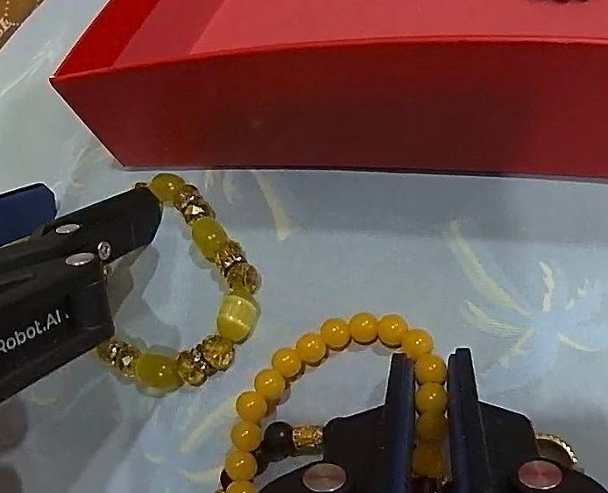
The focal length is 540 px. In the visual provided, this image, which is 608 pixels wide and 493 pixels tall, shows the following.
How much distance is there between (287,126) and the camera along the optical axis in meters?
0.152

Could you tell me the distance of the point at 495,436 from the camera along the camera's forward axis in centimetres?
8.6

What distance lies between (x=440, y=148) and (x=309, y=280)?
0.166ft

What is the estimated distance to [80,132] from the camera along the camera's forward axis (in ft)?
0.760

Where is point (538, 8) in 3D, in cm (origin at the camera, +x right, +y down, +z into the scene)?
(8.3, -9.0, 17.5)

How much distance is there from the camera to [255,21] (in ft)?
0.734

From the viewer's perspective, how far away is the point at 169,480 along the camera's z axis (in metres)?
0.136

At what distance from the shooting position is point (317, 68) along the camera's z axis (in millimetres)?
127

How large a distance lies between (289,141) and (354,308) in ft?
0.174

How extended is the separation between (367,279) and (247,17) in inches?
5.73

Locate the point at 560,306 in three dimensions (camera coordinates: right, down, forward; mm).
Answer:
(62, 15, 121)

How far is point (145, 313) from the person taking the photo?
0.166 m

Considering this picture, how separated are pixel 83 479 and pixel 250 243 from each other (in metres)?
0.090

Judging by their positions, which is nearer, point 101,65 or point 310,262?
point 310,262

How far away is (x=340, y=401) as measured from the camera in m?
0.130

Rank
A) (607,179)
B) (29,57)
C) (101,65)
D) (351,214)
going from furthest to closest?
(29,57) > (101,65) > (351,214) > (607,179)

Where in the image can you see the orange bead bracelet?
(300, 360)

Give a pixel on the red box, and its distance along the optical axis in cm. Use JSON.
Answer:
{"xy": [431, 123], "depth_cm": 13.3}

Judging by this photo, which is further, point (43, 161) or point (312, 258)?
point (43, 161)
